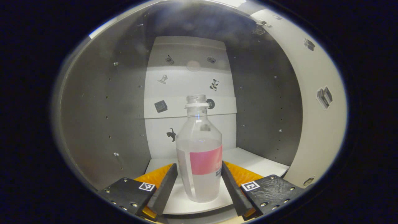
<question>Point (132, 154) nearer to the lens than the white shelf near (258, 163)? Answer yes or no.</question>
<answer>yes</answer>
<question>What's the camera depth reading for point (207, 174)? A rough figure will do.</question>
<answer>4 in</answer>
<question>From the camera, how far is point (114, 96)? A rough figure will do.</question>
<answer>5 in</answer>
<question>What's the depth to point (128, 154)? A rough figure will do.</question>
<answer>6 in</answer>
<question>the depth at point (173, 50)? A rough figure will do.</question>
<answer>14 in</answer>
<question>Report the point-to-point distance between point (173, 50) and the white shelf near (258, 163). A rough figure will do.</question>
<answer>24 in</answer>
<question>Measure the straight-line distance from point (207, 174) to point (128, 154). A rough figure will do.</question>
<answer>6 in</answer>
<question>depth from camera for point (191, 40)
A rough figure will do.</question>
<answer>15 in</answer>
